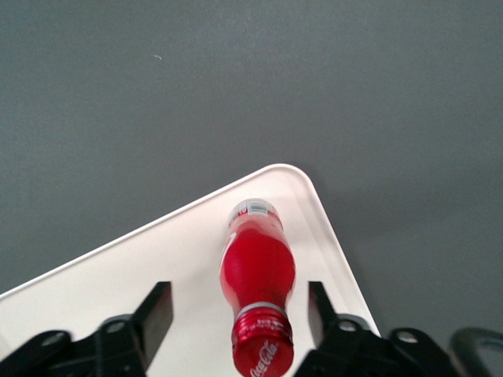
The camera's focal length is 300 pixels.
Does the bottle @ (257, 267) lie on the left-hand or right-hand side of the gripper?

right

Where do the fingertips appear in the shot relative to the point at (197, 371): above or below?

above

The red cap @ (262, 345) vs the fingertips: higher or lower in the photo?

lower

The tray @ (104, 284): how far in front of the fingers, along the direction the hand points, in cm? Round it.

about 15 centimetres

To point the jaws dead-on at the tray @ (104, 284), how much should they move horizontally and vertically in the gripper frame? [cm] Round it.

left 15 centimetres and down 7 centimetres

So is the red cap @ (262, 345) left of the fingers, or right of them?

right

